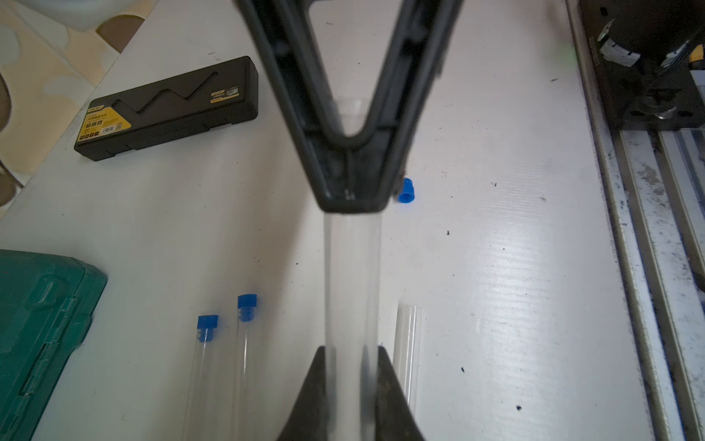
If the robot picked up the black case near (165, 111) and carried it to the test tube near (194, 421), would that object end up farther from the camera or closer to it than where it started?
Closer.
So in this shot, is the bare tube near (351, 411) right or left of the black case near (165, 111)?
Right.
I need the bare tube near (351, 411) at the test tube near (194, 421). Do I move it left or right in the picture?
Left.
Going from the blue stopper near (248, 299) to the test tube near (194, 421), what are the camera-frame left/right, up/down and forward/back distances?
Left by 35 mm, then down by 86 mm, then back by 22 mm.
would the blue stopper travel farther from the camera or closer to it on its way to the bare tube near (351, 411)?
Closer.
Relative to the test tube near (194, 421), is the black case near (165, 111) up or down in the image?
Up.
